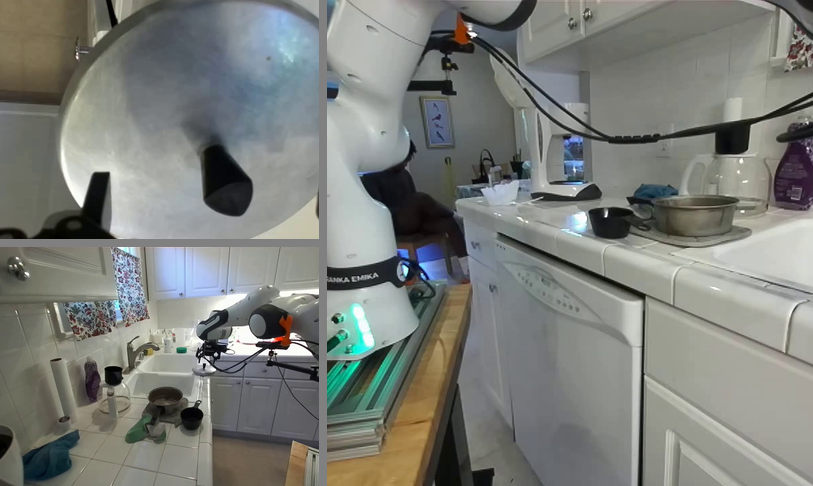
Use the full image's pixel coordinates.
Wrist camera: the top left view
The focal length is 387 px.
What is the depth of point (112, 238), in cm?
10.7
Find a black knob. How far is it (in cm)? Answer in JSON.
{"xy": [226, 181], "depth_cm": 16.4}
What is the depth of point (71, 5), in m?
1.106
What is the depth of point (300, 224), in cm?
57.7
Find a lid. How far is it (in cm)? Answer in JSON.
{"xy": [163, 97], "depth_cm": 17.1}
